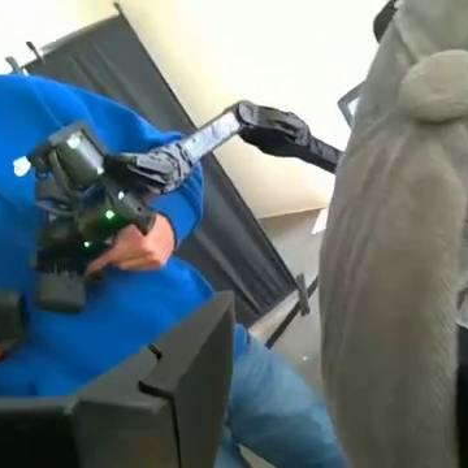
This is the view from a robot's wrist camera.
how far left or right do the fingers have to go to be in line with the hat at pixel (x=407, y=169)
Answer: Right by 17 mm
